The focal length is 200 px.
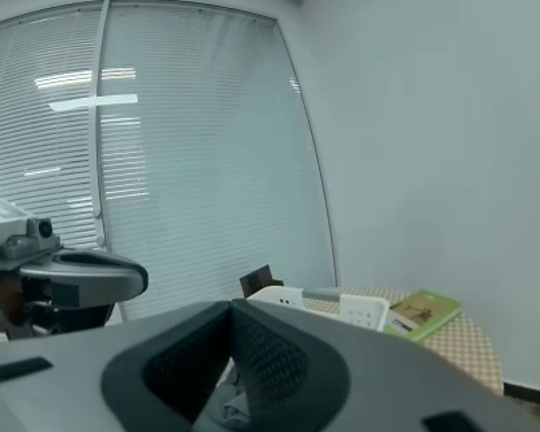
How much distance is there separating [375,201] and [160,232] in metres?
1.115

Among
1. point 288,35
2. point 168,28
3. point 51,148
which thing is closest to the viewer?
point 51,148

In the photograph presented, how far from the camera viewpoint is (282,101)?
104.2cm

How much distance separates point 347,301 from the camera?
0.366 meters

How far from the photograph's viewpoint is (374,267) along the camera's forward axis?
45.97 inches

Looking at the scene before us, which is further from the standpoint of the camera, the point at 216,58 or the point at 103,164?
the point at 216,58

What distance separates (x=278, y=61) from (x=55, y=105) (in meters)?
1.205

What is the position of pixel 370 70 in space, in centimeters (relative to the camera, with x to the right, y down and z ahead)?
(62.2, -81.4, 99.3)

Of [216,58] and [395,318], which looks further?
[216,58]

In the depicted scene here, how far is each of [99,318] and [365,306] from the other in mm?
392

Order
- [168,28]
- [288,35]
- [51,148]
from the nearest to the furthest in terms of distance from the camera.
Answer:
1. [51,148]
2. [168,28]
3. [288,35]

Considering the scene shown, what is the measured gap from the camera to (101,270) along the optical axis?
12.7 cm

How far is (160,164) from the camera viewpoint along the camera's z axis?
2.342ft

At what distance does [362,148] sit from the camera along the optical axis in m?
1.138

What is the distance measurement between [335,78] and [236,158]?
0.914 m

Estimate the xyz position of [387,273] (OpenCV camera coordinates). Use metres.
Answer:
(0.681, 0.326, 1.118)

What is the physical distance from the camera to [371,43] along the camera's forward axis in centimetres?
91.8

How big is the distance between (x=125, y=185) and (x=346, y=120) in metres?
1.259

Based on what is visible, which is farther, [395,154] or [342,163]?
[342,163]

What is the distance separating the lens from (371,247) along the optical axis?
117.0 cm

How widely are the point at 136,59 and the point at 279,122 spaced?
2.584 ft

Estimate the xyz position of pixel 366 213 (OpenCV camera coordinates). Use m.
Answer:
(0.565, -0.007, 1.176)

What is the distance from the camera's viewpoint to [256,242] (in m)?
0.939
